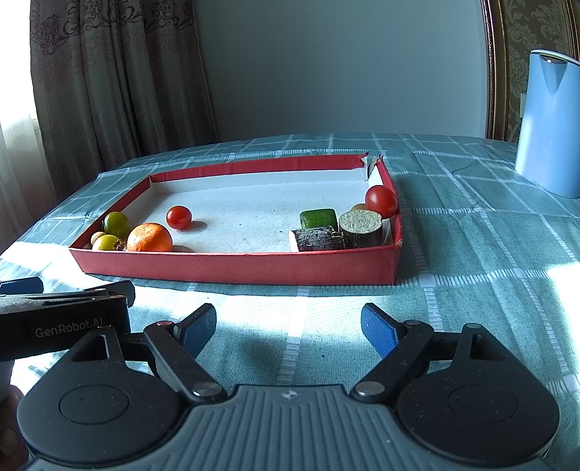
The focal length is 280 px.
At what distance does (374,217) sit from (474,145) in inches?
17.75

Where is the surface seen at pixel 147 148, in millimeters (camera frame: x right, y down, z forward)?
(-555, -343, 948)

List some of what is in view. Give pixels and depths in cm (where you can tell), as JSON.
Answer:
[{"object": "shallow red tray", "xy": [236, 267], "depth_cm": 18.9}, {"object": "red cherry tomato", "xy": [179, 217], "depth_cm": 27.1}, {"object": "pale blue jug", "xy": [552, 124]}]

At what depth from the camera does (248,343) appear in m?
0.16

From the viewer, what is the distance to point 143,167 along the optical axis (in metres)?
0.54

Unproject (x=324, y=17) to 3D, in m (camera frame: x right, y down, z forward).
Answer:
(0.136, -0.853, 0.829)

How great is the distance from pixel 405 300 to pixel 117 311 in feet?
0.55

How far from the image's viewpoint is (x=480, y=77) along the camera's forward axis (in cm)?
70.1

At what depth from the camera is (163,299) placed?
0.20m

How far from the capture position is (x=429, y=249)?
21.1 cm

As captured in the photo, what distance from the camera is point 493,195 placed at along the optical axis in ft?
0.91

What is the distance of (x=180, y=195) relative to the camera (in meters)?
0.36

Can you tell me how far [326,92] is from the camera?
3.318ft

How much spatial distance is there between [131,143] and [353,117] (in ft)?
2.84

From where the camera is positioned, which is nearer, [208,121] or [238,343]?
[238,343]

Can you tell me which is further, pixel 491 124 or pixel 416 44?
pixel 416 44

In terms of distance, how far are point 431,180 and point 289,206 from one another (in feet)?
0.63

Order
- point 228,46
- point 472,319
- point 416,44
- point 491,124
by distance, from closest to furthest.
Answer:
point 472,319, point 491,124, point 416,44, point 228,46
